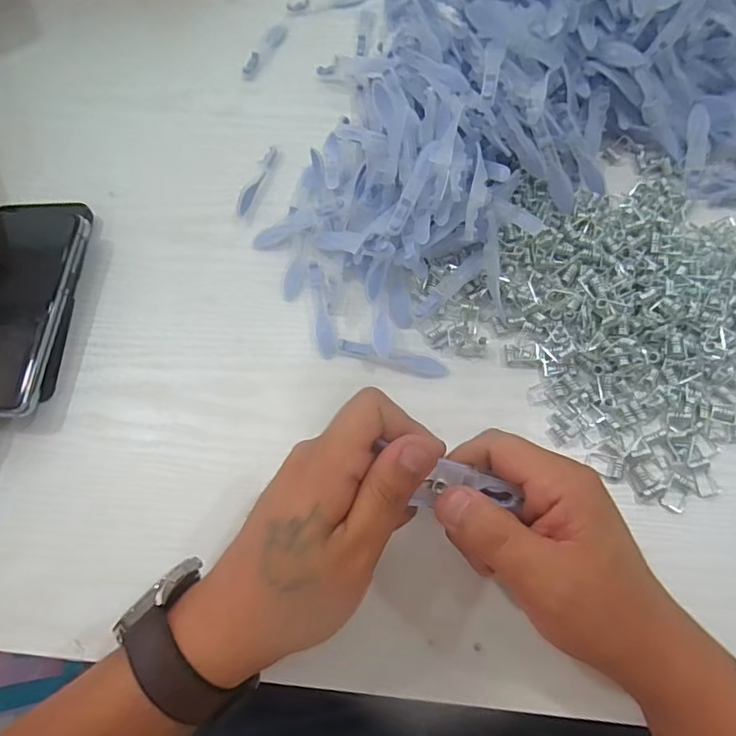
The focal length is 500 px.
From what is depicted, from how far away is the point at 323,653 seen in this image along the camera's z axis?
0.273m

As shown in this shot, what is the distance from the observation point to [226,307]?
0.379 meters

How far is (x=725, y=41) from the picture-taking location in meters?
0.404

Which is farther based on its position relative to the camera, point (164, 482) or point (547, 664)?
point (164, 482)

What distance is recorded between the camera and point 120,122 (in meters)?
0.453

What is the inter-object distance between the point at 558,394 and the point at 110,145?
0.429 meters

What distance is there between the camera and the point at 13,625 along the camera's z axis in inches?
11.46

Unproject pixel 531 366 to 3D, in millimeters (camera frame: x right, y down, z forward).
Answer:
(113, -1, 344)

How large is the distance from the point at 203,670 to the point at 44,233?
13.10 inches

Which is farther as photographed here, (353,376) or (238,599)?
(353,376)

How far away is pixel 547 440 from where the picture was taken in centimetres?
32.5

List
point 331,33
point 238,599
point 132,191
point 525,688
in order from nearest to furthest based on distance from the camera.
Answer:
1. point 238,599
2. point 525,688
3. point 132,191
4. point 331,33

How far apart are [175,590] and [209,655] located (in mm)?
37

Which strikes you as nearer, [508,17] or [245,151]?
[508,17]

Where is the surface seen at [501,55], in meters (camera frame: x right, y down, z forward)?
(0.100, -0.233, 0.372)

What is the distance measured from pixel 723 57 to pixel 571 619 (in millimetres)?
459

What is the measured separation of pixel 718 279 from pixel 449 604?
0.951 ft

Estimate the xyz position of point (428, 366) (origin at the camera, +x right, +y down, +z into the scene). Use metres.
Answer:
(0.042, -0.001, 0.348)

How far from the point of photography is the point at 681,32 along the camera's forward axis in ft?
1.232

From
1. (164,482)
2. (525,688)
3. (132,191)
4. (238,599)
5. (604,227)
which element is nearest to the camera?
(238,599)

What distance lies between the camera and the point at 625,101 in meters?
0.397

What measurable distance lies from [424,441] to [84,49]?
1.738ft

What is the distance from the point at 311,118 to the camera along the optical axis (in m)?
0.448
